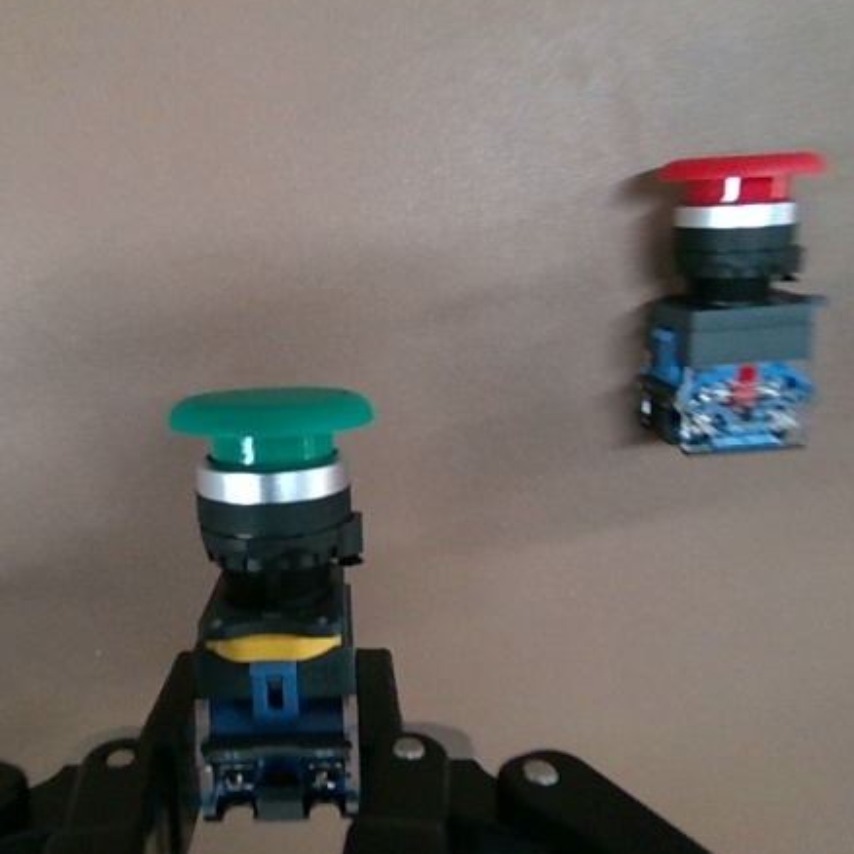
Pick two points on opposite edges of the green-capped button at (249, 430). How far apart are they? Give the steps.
Real size: about 3.2 cm
Edges: (186, 433), (361, 425)
Size in the image = sqrt((361 - 186)^2 + (433 - 425)^2) = 175 px
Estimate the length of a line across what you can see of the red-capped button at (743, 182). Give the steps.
Real size: about 1.2 cm
Edges: (741, 157), (745, 204)
Size in the image = sqrt((745 - 741)^2 + (204 - 157)^2) = 47 px
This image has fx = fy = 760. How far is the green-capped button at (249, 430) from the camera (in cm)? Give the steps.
Distance = focal length * real size / size in the image = 760 * 3.2 / 175 = 13.9 cm
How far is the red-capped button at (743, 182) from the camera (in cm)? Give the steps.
Distance = focal length * real size / size in the image = 760 * 1.2 / 47 = 19.4 cm
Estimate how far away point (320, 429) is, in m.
0.133
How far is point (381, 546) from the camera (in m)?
0.245
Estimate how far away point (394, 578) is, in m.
0.248
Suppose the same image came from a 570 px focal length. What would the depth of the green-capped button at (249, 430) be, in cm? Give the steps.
Distance = focal length * real size / size in the image = 570 * 3.2 / 175 = 10.4 cm
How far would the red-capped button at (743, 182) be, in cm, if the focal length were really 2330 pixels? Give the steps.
Distance = focal length * real size / size in the image = 2330 * 1.2 / 47 = 59.5 cm
